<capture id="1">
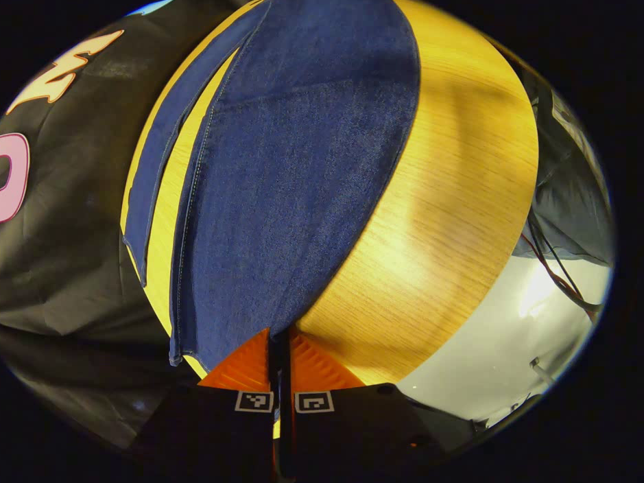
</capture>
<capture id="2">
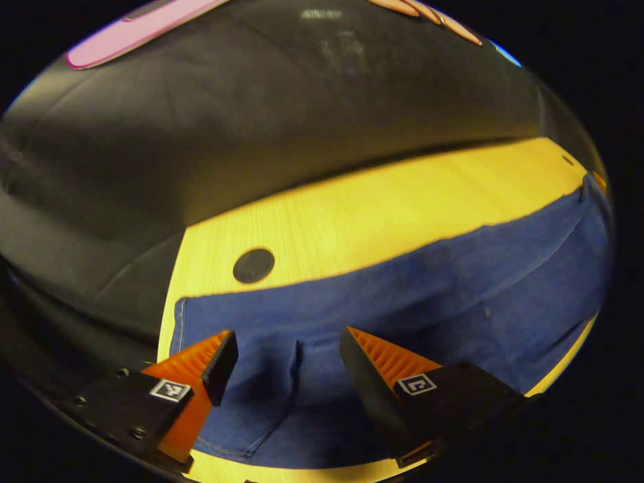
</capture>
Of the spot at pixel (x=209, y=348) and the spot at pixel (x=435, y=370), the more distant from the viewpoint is the spot at pixel (x=209, y=348).
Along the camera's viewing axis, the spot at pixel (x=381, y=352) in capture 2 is 104 mm out.
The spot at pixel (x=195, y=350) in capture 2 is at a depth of 95 mm.
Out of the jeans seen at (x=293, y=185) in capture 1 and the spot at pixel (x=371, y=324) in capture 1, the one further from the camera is the jeans seen at (x=293, y=185) in capture 1.
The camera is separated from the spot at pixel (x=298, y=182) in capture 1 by 132 mm.
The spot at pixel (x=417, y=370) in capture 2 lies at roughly 82 mm from the camera.
